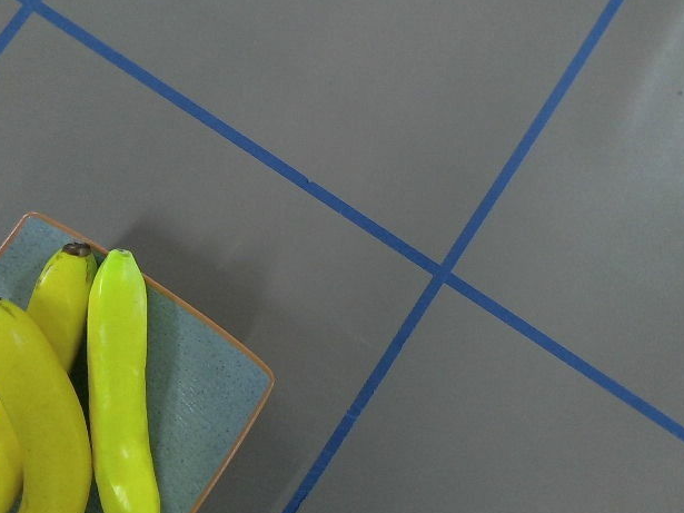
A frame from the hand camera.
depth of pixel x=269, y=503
0.410 m
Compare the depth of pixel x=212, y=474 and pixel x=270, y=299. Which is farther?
pixel x=270, y=299
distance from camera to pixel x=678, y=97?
0.448 m
